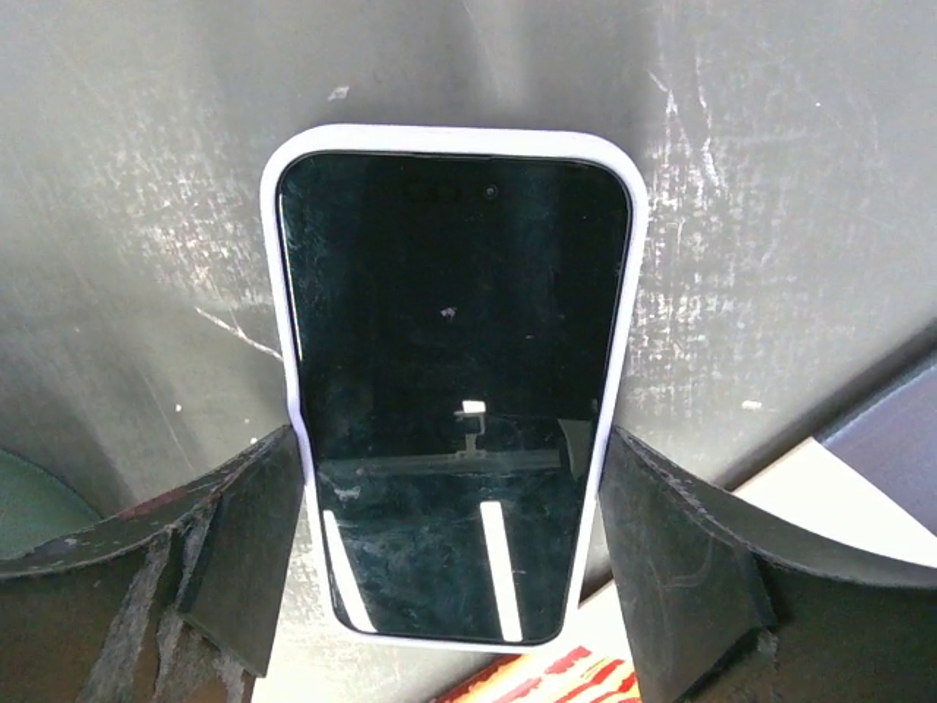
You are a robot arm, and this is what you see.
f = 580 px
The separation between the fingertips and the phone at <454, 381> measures 2.3 centimetres.
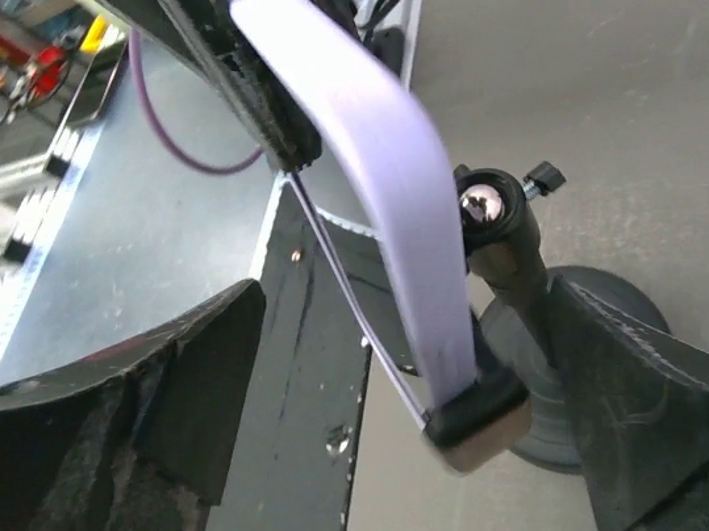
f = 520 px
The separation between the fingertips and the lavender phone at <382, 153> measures 9.0 centimetres.
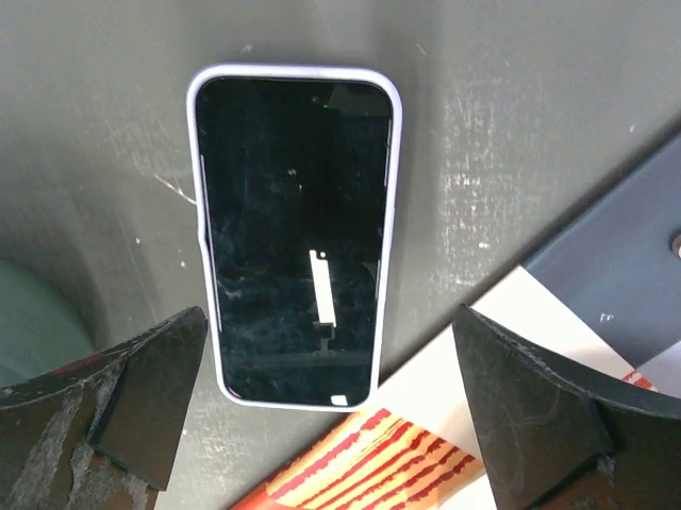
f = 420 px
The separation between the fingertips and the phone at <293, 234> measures 3.6 centimetres.
